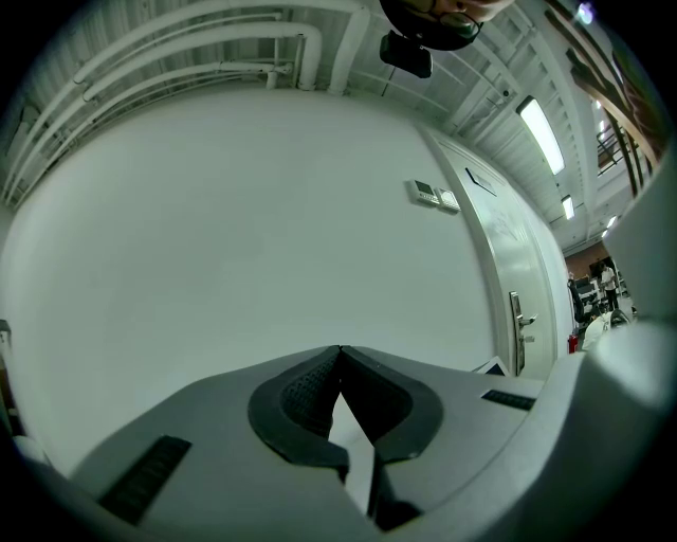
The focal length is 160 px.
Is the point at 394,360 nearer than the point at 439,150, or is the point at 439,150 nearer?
the point at 394,360

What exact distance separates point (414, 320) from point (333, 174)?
1.309 feet

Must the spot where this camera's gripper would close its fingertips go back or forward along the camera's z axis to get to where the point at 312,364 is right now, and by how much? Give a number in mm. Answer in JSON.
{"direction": "back", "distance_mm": 29}

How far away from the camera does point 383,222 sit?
36.4cm

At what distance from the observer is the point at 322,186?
0.355 meters

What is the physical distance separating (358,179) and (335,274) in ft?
0.911

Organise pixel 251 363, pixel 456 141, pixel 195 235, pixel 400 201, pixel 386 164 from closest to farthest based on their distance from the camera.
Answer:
1. pixel 251 363
2. pixel 195 235
3. pixel 400 201
4. pixel 386 164
5. pixel 456 141

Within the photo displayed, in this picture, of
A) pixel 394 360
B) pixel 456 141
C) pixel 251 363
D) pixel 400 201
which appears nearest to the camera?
pixel 394 360

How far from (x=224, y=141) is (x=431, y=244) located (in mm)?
670

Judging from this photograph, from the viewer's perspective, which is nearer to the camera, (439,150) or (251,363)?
(251,363)

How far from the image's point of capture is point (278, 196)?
0.318 meters

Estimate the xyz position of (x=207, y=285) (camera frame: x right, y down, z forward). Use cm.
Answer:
(-22.7, 2.7, 23.1)

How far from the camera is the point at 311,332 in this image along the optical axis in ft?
0.825

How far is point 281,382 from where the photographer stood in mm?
61

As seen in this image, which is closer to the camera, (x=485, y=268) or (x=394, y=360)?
(x=394, y=360)

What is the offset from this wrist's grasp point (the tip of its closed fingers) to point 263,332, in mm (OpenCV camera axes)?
(-128, 48, 123)

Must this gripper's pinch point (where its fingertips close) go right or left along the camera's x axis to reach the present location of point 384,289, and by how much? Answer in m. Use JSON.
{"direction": "right", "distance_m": 0.083}

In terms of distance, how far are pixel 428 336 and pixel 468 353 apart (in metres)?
0.156

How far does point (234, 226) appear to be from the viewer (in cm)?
27.4

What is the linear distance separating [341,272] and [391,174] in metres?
0.376

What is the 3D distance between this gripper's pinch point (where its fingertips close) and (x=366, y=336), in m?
0.180

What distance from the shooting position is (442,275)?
36.4 centimetres

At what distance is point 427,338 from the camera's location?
11.79 inches

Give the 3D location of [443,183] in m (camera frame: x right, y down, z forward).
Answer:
(0.419, -0.345, 0.526)

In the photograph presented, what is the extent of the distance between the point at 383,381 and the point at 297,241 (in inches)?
10.69

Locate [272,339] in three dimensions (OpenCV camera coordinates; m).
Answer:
(-0.106, 0.111, 0.233)

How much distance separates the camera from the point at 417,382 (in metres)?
0.060
